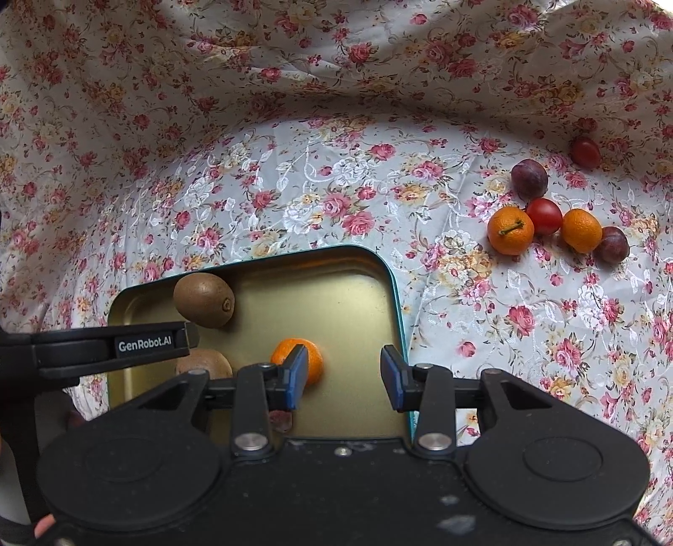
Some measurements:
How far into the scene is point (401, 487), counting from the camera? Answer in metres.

The depth is 0.045 metres.

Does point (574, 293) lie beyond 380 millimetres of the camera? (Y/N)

N.

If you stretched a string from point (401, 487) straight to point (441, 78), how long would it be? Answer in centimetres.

~35.3 centimetres

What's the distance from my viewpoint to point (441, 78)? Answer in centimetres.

It's roughly 27.7 centimetres from the lens.

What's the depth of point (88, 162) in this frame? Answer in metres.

Maybe 0.352 metres.

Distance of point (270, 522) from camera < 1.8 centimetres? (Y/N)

N.

